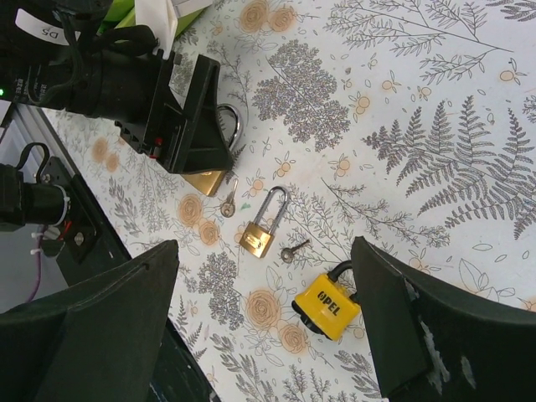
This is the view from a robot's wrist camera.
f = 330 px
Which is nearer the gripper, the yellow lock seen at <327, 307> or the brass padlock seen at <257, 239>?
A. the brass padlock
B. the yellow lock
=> B
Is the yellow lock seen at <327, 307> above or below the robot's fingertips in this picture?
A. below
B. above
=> A
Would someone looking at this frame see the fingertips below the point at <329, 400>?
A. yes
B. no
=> B
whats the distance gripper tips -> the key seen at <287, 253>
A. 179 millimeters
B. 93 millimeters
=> A
